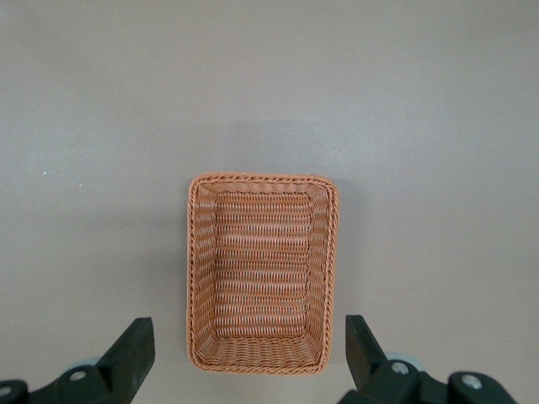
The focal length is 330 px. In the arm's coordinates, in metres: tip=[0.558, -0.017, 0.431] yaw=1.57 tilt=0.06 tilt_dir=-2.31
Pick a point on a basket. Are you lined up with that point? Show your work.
Basket: pixel (263, 229)
Going straight down, the gripper lands at: (274, 219)
Gap right in the image ≈ -0.021 m
Gap up in the image ≈ -0.018 m
Image right, in the arm's axes = (cos(yaw), sin(yaw)) = (cos(1.57), sin(1.57)) = (0.001, 1.000)
Image up, in the arm's axes = (-sin(yaw), cos(yaw)) = (-1.000, 0.001)
Move = gap right * image right + gap up * image up = -0.021 * (0.001, 1.000) + (-0.018) * (-1.000, 0.001) = (0.018, -0.021) m
Target = tip + move = (0.558, -0.017) + (0.018, -0.021) = (0.576, -0.038) m
Distance to move = sqrt(0.018^2 + (-0.021)^2) = 0.028 m
Lined up (within 0.02 m)? 0.028 >= 0.02, so no
